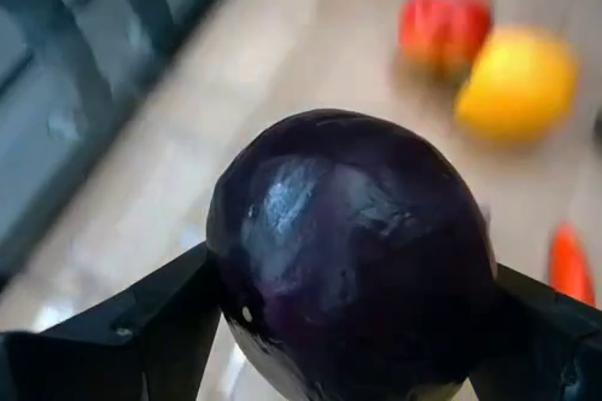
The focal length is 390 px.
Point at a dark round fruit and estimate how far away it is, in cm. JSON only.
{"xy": [349, 245], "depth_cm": 6.8}
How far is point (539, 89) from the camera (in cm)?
27.9
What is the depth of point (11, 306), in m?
0.311
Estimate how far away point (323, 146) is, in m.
0.075
